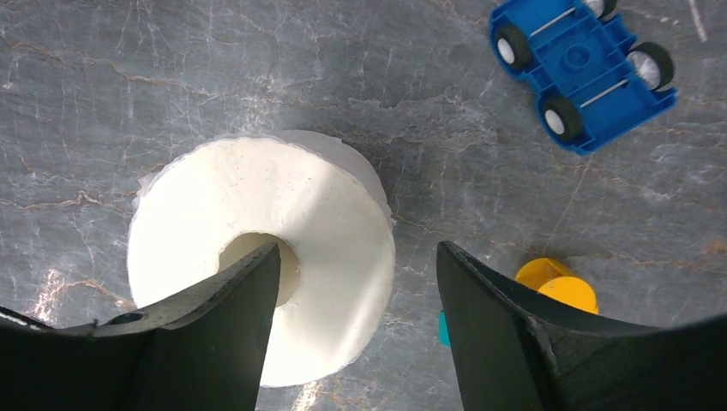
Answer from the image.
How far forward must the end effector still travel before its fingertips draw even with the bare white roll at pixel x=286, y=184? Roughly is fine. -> 16 millimetres.
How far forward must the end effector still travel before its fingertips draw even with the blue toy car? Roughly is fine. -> 94 millimetres.
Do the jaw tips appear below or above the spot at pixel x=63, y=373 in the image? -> Above.
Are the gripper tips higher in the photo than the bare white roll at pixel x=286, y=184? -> No.
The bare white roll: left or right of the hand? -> Left.
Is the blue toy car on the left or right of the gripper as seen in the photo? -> Right.
